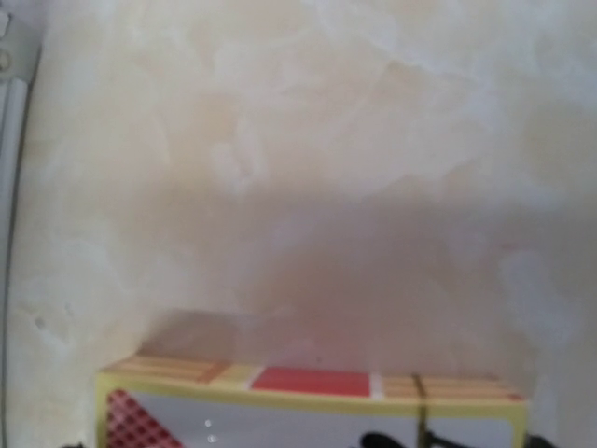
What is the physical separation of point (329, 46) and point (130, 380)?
9.2 cm

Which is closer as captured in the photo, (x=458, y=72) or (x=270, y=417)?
(x=270, y=417)

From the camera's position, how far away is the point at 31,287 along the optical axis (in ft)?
0.399

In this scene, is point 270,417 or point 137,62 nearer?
point 270,417

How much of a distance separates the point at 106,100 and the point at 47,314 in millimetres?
61

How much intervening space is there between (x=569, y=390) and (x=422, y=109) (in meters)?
0.077

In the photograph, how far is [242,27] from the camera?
12.1 centimetres

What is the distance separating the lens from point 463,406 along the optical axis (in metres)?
0.086

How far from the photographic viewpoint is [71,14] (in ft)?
0.422

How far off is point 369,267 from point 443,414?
3.8cm

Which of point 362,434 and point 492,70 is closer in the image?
point 362,434

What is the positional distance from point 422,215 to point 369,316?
2.7 centimetres

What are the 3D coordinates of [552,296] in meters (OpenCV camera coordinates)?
(0.062, 0.017, 0.104)

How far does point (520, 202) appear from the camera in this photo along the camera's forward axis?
0.107 meters

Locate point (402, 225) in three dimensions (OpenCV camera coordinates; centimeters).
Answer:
(2.6, 0.0, 11.0)

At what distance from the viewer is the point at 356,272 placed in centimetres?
11.1

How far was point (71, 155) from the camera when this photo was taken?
124 millimetres

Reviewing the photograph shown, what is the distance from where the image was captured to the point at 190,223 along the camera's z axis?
0.117m

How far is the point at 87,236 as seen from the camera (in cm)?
12.1

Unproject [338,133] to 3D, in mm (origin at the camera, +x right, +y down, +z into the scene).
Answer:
(11, -22, 115)
